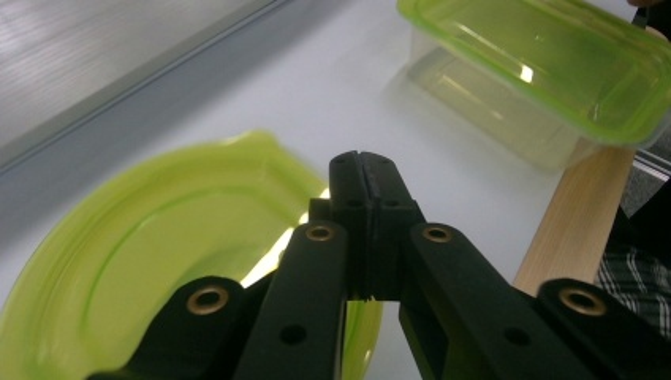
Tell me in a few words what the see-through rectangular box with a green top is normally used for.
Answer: storing food
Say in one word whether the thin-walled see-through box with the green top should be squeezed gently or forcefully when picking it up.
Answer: gently
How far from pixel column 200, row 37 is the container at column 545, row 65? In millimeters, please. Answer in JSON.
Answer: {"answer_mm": 243}
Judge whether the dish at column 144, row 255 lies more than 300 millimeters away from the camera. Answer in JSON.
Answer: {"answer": false}
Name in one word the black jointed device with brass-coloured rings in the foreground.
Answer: gripper
